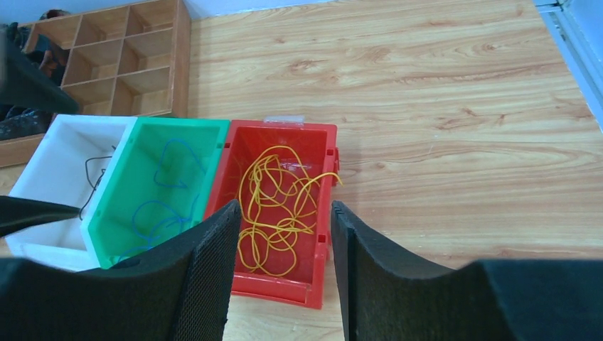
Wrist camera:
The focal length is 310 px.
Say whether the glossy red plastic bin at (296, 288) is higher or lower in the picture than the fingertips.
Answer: Lower.
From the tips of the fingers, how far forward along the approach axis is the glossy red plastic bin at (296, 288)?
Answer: 0.8 inches.
